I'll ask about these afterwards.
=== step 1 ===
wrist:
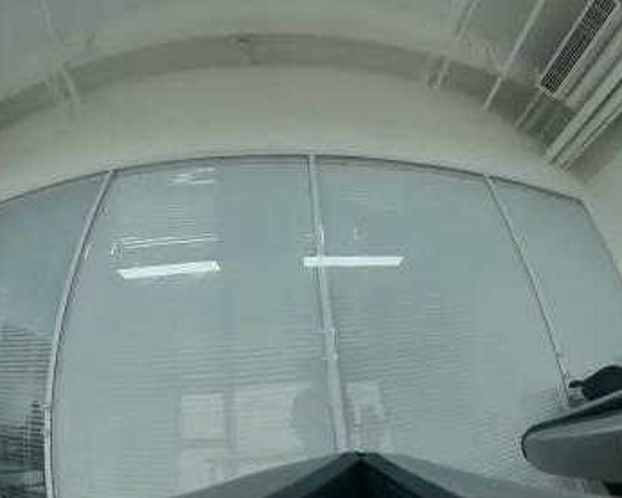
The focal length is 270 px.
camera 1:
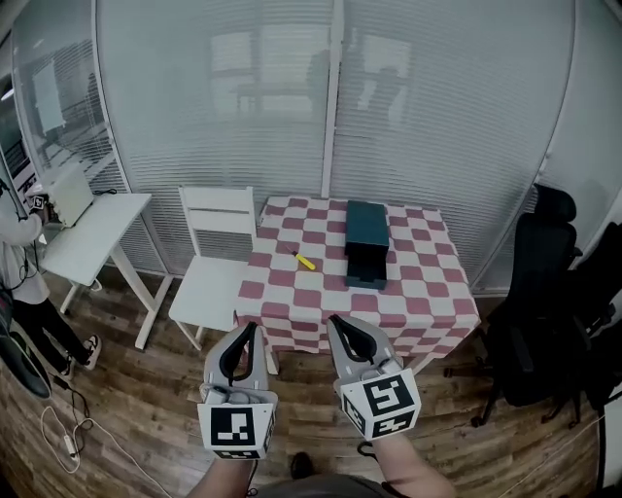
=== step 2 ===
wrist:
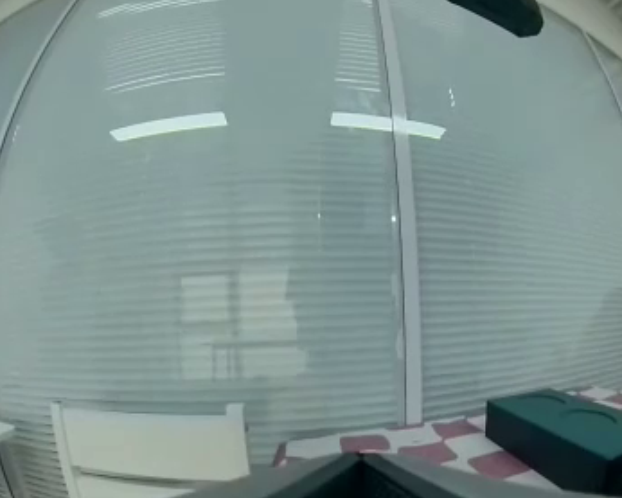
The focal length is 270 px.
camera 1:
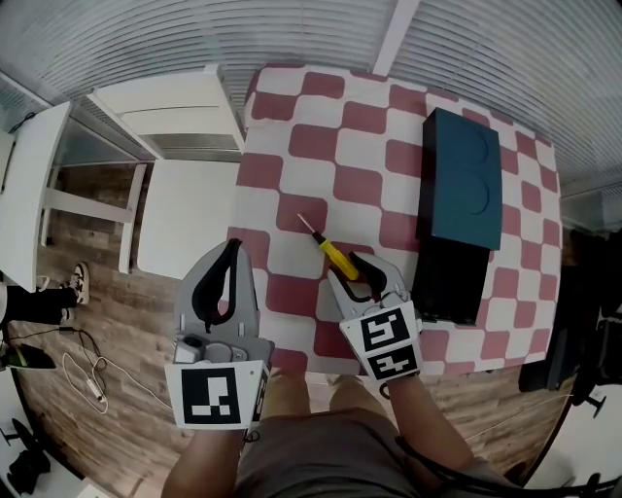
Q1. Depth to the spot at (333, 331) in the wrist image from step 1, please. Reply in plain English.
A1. The depth of the spot at (333, 331) in the wrist image from step 1 is 88.8 centimeters.

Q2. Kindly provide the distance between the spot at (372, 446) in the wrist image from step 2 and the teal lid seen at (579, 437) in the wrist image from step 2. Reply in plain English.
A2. The Euclidean distance from the spot at (372, 446) in the wrist image from step 2 to the teal lid seen at (579, 437) in the wrist image from step 2 measures 30.2 centimeters.

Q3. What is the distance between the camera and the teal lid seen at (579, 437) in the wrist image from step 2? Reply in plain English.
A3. The distance from the camera to the teal lid seen at (579, 437) in the wrist image from step 2 is 16.3 centimeters.

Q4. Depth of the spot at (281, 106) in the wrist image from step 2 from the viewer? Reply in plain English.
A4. The spot at (281, 106) in the wrist image from step 2 sits 56.1 centimeters from the camera.

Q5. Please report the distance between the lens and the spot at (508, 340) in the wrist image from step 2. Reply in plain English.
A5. The spot at (508, 340) in the wrist image from step 2 sits 46.7 centimeters from the camera.

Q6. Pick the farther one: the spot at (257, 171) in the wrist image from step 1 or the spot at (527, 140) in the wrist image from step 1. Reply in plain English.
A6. Comparing the spot at (257, 171) in the wrist image from step 1 with the spot at (527, 140) in the wrist image from step 1, the object at greater depth is the spot at (527, 140) in the wrist image from step 1.

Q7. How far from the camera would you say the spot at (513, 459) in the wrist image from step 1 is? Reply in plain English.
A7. From the lens, the spot at (513, 459) in the wrist image from step 1 is about 61.8 centimeters away.

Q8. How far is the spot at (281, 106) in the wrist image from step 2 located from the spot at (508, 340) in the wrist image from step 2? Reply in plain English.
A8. The spot at (281, 106) in the wrist image from step 2 and the spot at (508, 340) in the wrist image from step 2 sit about 69.1 centimeters from each other.

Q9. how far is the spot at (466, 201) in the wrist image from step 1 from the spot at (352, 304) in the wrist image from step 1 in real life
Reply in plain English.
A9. The spot at (352, 304) in the wrist image from step 1 and the spot at (466, 201) in the wrist image from step 1 sit about 89.0 centimeters from each other.

